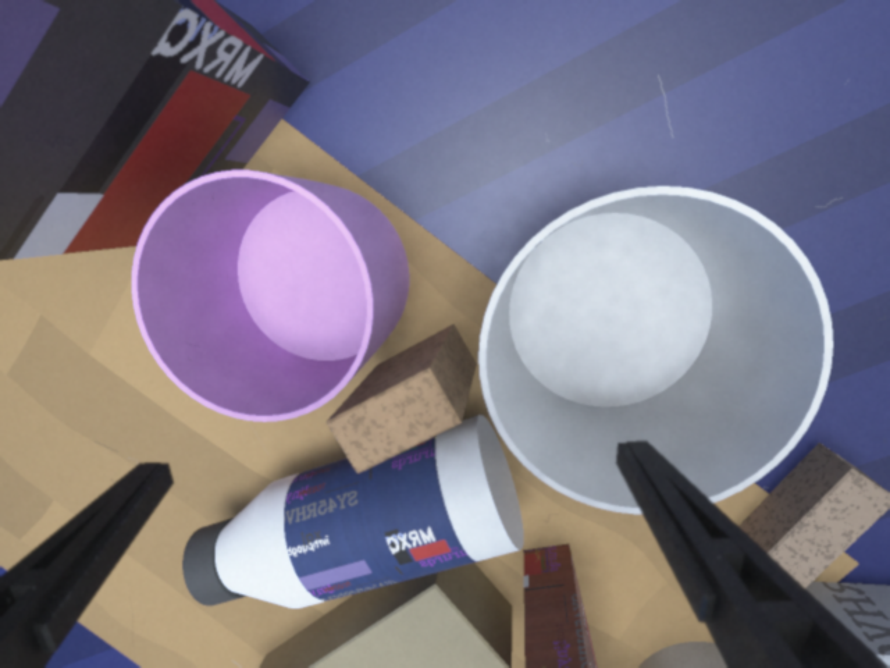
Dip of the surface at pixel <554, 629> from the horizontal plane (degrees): 90 degrees
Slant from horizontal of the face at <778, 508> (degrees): 90 degrees
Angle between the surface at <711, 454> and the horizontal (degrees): 85 degrees
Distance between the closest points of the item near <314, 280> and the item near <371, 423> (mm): 5 mm
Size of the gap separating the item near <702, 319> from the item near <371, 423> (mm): 10 mm
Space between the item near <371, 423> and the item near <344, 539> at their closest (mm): 8 mm
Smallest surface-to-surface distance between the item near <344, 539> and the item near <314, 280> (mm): 30 mm
